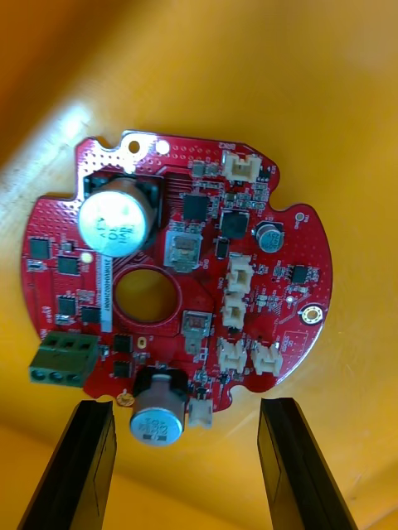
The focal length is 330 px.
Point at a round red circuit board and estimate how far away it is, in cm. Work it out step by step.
Position in the image: (208, 273)
Edges: (35, 204), (304, 355)
Span in the image = √((304 − 35)² + (355 − 204)²) = 308 px
Actual span ≈ 9.1 cm
Depth = focal length × actual span / span in the image = 330 × 9.1 / 308 = 9.8 cm
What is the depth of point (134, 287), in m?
0.096
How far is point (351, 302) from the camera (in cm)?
11.9
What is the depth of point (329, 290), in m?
0.093
